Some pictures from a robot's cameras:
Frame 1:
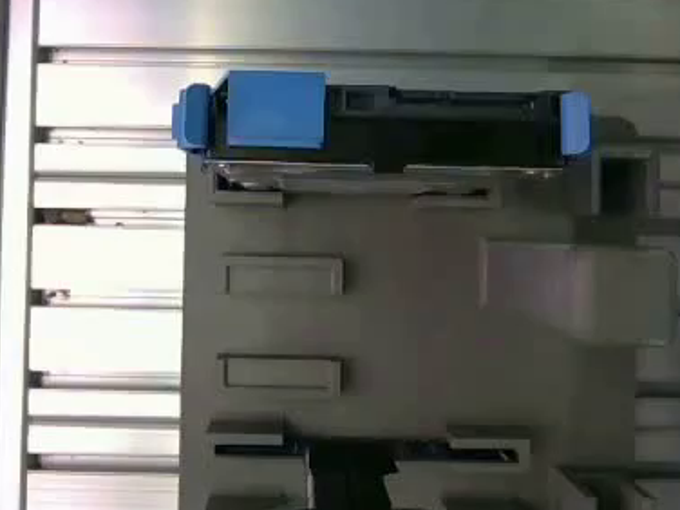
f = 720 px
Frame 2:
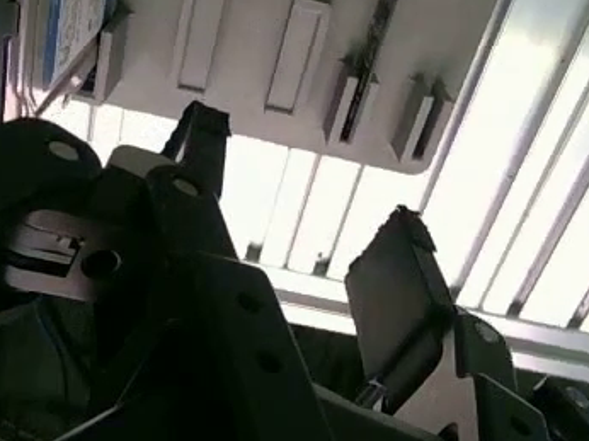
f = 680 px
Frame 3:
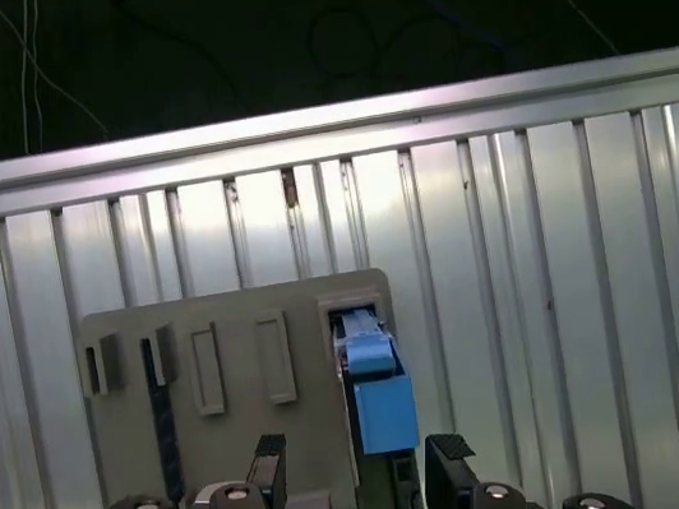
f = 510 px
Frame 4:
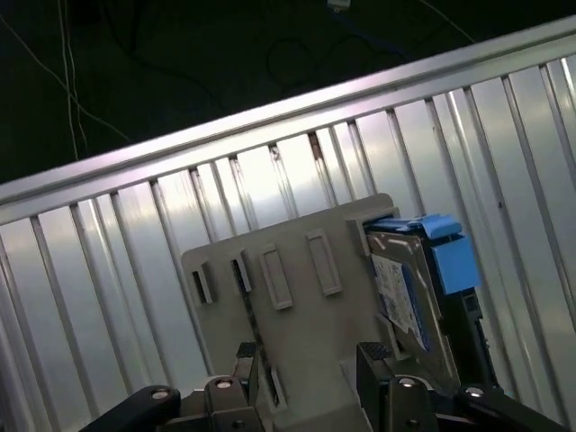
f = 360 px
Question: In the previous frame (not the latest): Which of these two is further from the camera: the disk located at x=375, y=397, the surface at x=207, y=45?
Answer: the surface at x=207, y=45

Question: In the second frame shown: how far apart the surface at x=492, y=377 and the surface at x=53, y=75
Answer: roughly 6.6 inches

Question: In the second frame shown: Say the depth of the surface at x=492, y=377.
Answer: roughly 4.4 inches

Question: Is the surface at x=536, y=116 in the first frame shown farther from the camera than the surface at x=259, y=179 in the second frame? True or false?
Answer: false

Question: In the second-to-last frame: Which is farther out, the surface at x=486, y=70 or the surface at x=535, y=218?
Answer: the surface at x=486, y=70

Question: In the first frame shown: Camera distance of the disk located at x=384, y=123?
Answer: roughly 7.7 inches

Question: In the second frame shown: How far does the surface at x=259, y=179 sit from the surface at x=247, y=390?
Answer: roughly 11.5 inches

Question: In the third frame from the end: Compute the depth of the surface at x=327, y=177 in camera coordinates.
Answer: roughly 14.3 inches

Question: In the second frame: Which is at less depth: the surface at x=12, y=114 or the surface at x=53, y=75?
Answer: the surface at x=12, y=114

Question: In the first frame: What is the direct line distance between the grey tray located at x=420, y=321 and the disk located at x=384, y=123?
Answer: roughly 6.6 inches

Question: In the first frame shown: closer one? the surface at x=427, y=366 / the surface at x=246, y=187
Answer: the surface at x=246, y=187

